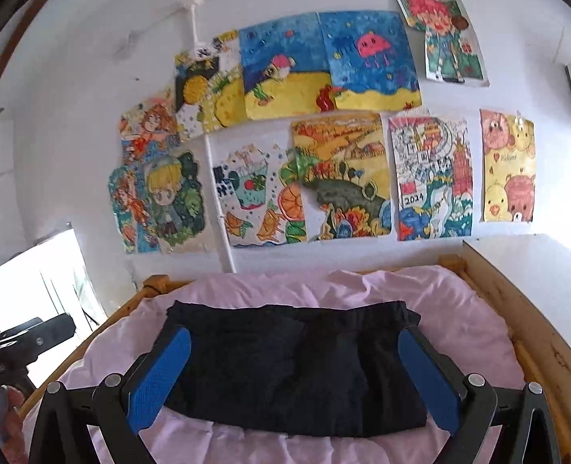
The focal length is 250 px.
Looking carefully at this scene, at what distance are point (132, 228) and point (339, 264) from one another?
802mm

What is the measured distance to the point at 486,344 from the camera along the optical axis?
0.298m

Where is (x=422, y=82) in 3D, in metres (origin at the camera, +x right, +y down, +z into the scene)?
(0.373, -0.431, 0.533)

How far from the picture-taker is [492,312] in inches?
13.67

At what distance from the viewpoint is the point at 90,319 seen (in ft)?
3.971

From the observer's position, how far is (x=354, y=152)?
0.642m

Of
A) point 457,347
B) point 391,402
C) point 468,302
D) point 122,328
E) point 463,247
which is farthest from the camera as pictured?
point 463,247

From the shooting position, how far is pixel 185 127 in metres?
0.690

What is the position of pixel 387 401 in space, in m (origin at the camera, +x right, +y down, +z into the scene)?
(0.151, 0.249, 0.288)

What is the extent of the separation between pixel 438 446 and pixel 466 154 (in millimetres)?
720

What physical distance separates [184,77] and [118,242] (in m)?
0.723

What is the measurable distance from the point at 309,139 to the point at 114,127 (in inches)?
30.32

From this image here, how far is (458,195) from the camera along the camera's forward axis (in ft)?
1.992

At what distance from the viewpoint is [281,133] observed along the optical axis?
67.4cm

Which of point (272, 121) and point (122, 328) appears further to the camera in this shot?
point (272, 121)

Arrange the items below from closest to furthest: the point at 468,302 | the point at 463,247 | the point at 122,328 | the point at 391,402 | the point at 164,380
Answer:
the point at 164,380, the point at 391,402, the point at 468,302, the point at 122,328, the point at 463,247

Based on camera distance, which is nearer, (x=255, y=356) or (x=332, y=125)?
(x=255, y=356)

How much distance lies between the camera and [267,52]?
59.5 centimetres

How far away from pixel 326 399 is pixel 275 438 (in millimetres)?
105

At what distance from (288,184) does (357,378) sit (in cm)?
53.8

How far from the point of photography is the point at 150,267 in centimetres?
91.1

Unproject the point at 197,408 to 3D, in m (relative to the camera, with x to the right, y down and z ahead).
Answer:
(-0.153, 0.290, 0.324)

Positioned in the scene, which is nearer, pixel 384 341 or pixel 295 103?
pixel 384 341
